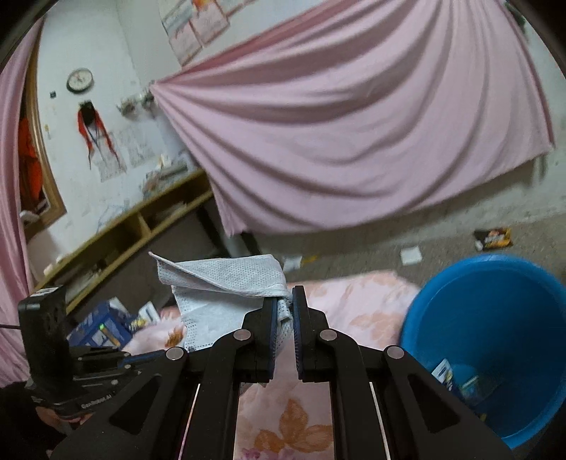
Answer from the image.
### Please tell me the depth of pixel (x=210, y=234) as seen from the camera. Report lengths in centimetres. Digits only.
148.6

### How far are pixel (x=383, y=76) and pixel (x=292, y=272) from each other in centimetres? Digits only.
105.8

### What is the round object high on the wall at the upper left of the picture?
a clock

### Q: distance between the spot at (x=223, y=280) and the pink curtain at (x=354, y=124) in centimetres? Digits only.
83.5

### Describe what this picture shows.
A black gripper holds up a light cloth in a room with draped pink fabric, a shelf along the wall, a round blue container and a wall clock.

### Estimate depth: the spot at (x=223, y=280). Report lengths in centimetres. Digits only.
13.0

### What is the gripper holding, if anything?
a grey-white cloth

